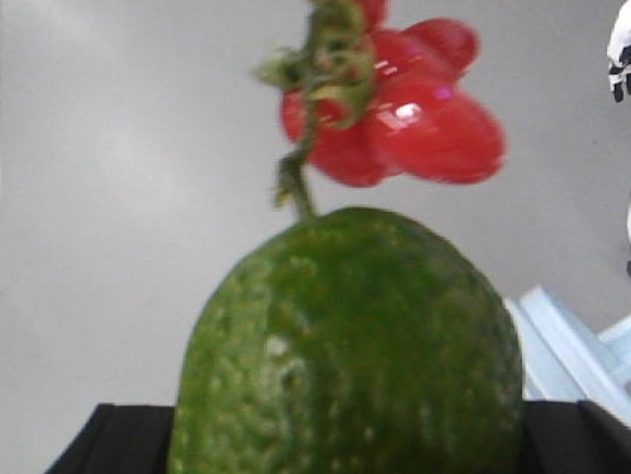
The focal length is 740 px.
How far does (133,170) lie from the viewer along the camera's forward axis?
1497mm

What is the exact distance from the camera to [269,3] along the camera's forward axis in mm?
1532

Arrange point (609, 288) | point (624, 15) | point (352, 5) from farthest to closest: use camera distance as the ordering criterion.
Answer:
point (609, 288)
point (624, 15)
point (352, 5)

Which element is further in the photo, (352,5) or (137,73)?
(137,73)

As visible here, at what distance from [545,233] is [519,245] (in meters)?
0.043

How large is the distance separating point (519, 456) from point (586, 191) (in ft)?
3.685

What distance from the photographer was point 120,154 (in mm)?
1530

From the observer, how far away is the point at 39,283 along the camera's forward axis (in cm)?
147.0

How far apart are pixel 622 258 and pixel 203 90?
876mm

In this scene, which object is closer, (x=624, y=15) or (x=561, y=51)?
(x=624, y=15)

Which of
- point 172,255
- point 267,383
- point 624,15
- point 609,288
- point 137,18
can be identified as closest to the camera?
point 267,383

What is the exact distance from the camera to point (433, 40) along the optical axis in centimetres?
22.3

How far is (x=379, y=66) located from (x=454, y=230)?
105.3 cm

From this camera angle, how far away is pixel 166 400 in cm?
127.2

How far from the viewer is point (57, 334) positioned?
140.2cm

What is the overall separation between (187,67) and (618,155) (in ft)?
2.880

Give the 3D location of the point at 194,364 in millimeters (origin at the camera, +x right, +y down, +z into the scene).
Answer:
(-17, 18, 102)

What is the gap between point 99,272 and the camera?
4.680 feet

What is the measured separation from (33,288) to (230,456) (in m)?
1.484

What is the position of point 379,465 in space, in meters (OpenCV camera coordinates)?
(0.008, 0.029, 0.090)

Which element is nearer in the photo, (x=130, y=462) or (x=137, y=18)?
(x=130, y=462)

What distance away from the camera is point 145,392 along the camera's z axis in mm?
1288

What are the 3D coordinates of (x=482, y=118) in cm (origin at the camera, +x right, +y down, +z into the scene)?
(4.7, -3.3, 20.3)
